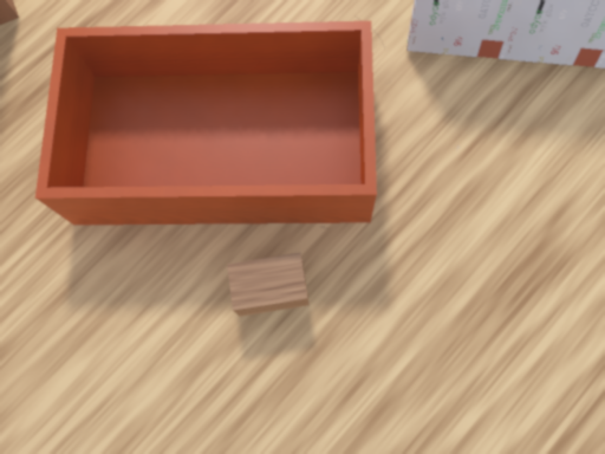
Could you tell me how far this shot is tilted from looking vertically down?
16 degrees
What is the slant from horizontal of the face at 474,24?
75 degrees
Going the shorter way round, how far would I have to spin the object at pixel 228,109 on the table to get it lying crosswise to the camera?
0 degrees
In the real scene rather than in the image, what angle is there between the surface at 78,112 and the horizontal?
90 degrees
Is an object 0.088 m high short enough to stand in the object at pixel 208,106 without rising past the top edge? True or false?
False
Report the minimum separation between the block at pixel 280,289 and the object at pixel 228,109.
0.021 m
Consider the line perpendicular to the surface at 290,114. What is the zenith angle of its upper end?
0 degrees
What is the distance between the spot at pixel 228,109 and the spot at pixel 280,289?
0.109 m
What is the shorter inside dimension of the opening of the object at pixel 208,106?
0.081 m
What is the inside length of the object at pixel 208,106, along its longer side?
0.149 m
